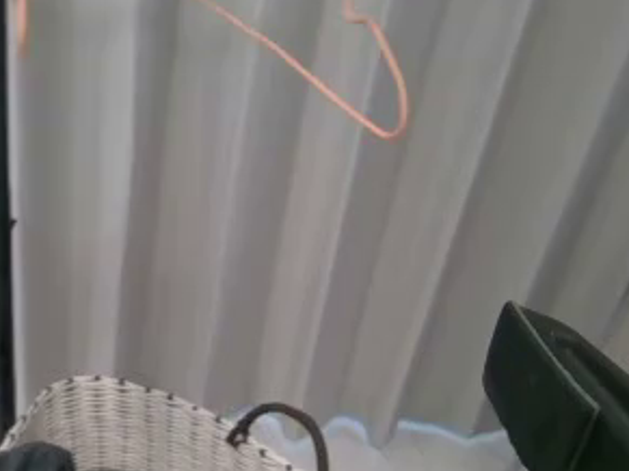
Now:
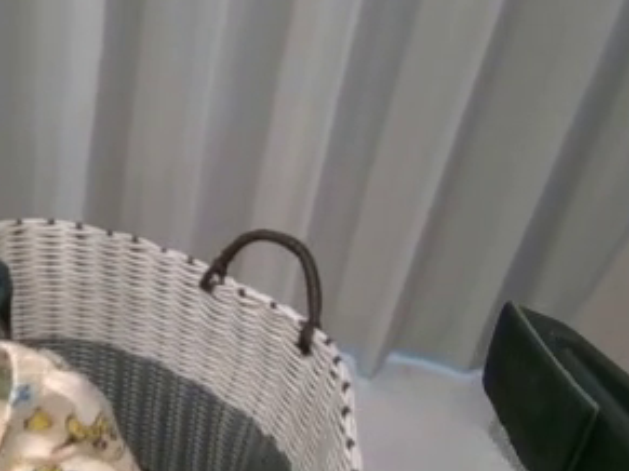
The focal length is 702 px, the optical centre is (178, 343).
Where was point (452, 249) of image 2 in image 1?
[453, 333]
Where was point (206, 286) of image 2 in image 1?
[232, 441]
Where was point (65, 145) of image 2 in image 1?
[98, 261]
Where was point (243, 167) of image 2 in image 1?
[258, 272]
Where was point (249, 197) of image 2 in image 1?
[264, 300]
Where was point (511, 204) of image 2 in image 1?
[505, 294]
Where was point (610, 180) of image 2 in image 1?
[597, 270]
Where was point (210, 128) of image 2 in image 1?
[228, 243]
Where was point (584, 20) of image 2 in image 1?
[566, 141]
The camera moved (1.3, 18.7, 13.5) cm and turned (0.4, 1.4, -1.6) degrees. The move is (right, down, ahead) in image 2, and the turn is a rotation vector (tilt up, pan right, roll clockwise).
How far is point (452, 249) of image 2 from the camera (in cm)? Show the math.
Same point in image 1: (453, 333)
Lens distortion: small
Without the rotation = (453, 333) rotated by (-0.4, -1.4, 1.6) degrees = (433, 345)
Shift in y = 345 − 249 = 96 px
Pixels from centre = 345 − 343 = 2 px
Depth = (focal length × move down − pixels from centre × move ahead) ÷ shift = (702 × 18.7 − 2 × 13.5) ÷ 96 = (13127.4 − 27) ÷ 96 = 13100.4 ÷ 96 = 136.5 cm
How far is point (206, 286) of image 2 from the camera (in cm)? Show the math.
Same point in image 1: (232, 441)
Lens distortion: small
Without the rotation = (232, 441) rotated by (-0.4, -1.4, 1.6) degrees = (212, 447)
Shift in y = 447 − 286 = 161 px
Pixels from centre = 447 − 343 = 104 px
Depth = (focal length × move down − pixels from centre × move ahead) ÷ shift = (702 × 18.7 − 104 × 13.5) ÷ 161 = (13127.4 − 1404) ÷ 161 = 11723.4 ÷ 161 = 72.8 cm
